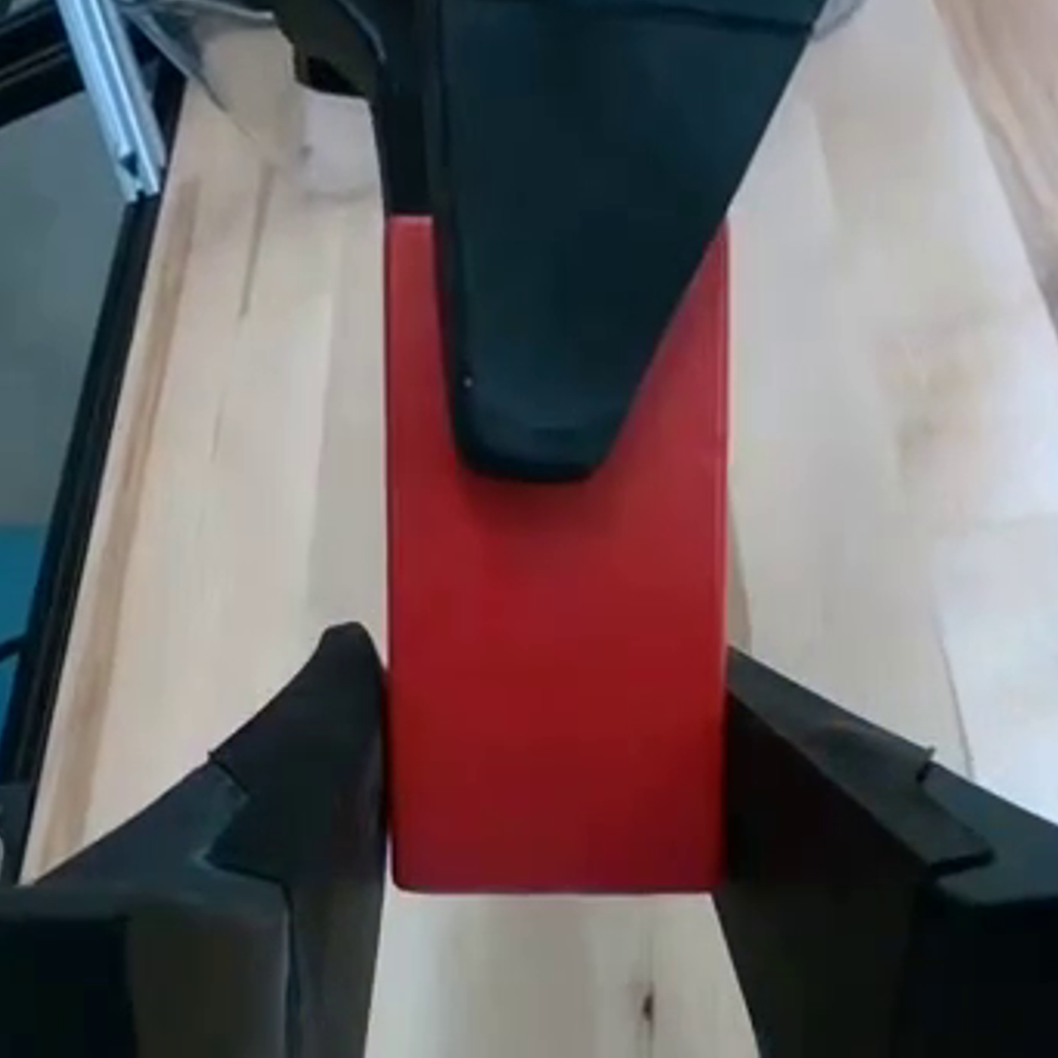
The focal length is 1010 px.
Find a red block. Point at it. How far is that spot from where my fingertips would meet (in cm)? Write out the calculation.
Where the fingertips would meet: at (550, 681), depth ≈ 10.9 cm
Red block: at (558, 580), depth ≈ 8.8 cm
Ahead = object depth - fingertip depth = 8.8 - 10.9 = -2.1 cm
Right of the fingertips ≈ -0.1 cm
Down from the fingertips ≈ -1.2 cm
Total distance = √(ahead² + right² + down²) = √((-2.1)² + (-0.1)² + (-1.2)²) = 2.4 cm
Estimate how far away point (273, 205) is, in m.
0.425
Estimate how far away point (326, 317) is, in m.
0.378
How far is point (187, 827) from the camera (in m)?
0.065
